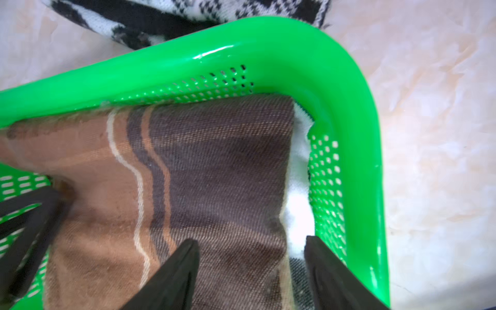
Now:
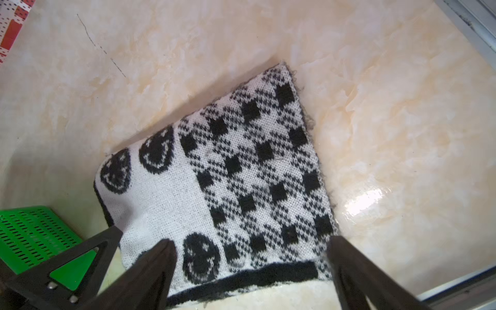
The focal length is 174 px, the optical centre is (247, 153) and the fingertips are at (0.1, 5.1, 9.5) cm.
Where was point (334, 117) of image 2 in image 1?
[434, 79]
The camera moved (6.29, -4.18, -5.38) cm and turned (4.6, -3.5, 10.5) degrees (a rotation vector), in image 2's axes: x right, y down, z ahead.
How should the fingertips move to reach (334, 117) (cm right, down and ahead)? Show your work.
Match in image 1: (434, 79)
Lens distortion: small
With the camera's turn undone = (434, 79) rotated by (-4.6, 3.5, -10.5) degrees = (434, 56)
Parallax in x = 434 - 334 = 100 px
Pixels from centre = 434 - 247 = 187 px
Depth = (focal length * move right - pixels from centre * move ahead) / parallax = (174 * 6.29 - 187 * (-5.38)) / 100 = (1094.46 - (-1006.06)) / 100 = 2100.52 / 100 = 21.0 cm
Right of the camera ≈ 10.5 cm
Down from the camera ≈ -4.0 cm
Offset = (right, down, depth) - fingertips = (10.5, -4.0, 21.0) - (0.1, 5.1, 9.5) = (10.4, -9.1, 11.5) cm
Would the fingertips close on that exact spot? no
